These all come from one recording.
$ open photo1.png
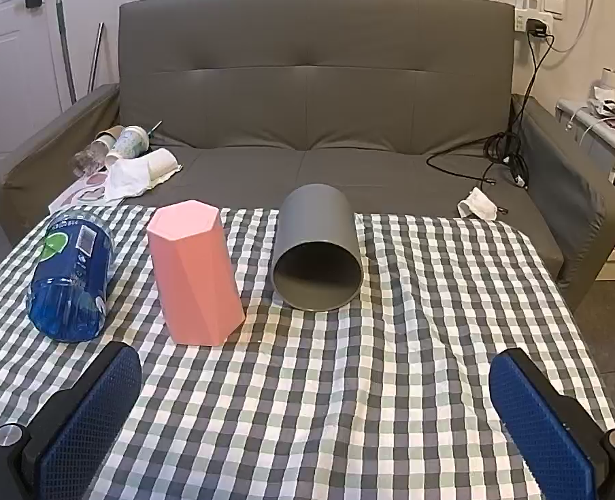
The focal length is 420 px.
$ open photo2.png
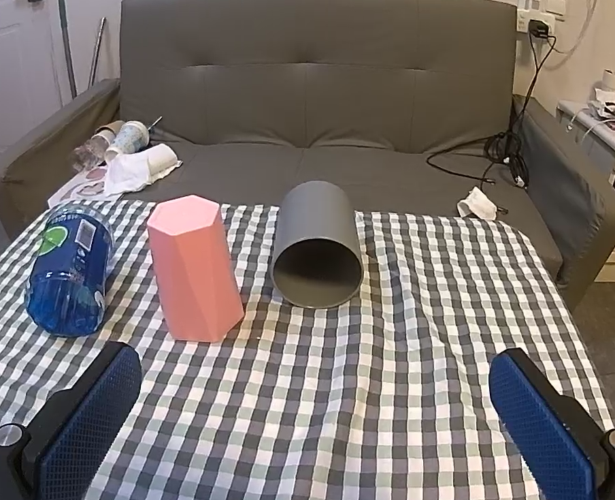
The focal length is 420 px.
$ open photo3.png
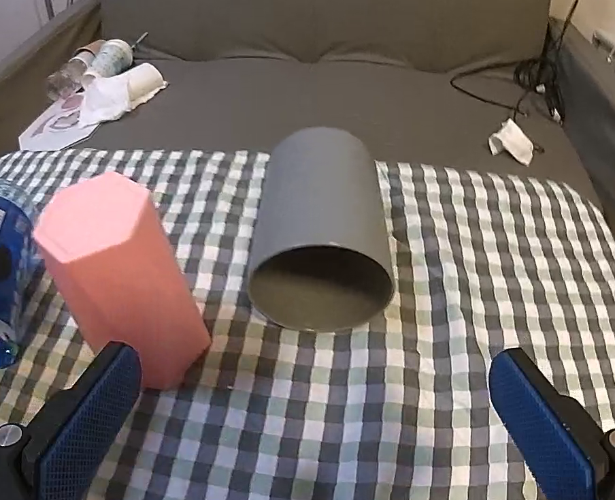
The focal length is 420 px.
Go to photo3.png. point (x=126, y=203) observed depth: 15.2 cm
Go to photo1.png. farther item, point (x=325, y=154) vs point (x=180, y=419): point (x=325, y=154)
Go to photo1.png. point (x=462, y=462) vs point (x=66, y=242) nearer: point (x=462, y=462)
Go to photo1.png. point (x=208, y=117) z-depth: 113.0 cm
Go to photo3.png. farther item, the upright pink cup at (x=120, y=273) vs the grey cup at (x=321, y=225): the grey cup
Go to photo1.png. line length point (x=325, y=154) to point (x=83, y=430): 106.3 cm
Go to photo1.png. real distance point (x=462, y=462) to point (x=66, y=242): 33.3 cm
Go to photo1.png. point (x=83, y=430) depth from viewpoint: 7.4 cm
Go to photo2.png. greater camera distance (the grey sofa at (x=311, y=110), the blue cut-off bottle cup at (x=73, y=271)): the grey sofa
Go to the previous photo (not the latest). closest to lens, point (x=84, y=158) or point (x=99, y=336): point (x=99, y=336)
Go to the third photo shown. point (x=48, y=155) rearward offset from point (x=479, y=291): 9.7 cm
